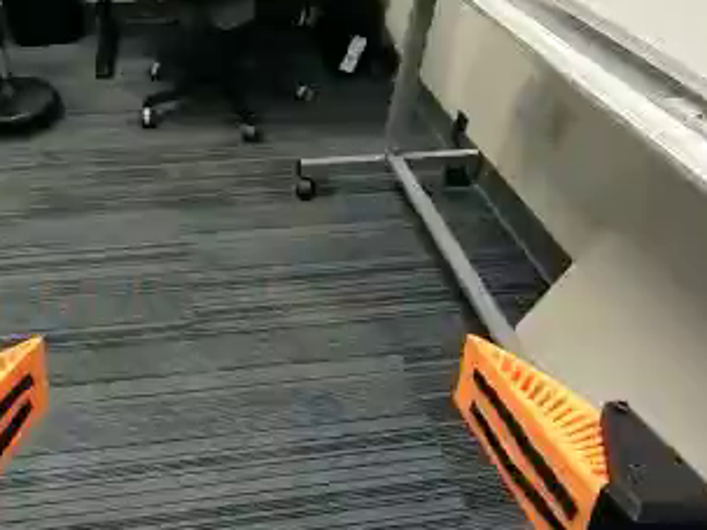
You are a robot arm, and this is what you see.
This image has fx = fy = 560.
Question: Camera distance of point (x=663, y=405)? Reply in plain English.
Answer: In this image, the depth of point (x=663, y=405) is roughly 1.0 m.

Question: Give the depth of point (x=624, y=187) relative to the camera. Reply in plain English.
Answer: The camera sees point (x=624, y=187) at a depth of 1.3 m.

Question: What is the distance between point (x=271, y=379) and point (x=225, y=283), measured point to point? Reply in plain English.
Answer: A string stretched from point (x=271, y=379) to point (x=225, y=283) would measure 0.3 m.

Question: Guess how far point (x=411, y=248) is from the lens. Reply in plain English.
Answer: Point (x=411, y=248) is at a depth of 1.6 m.

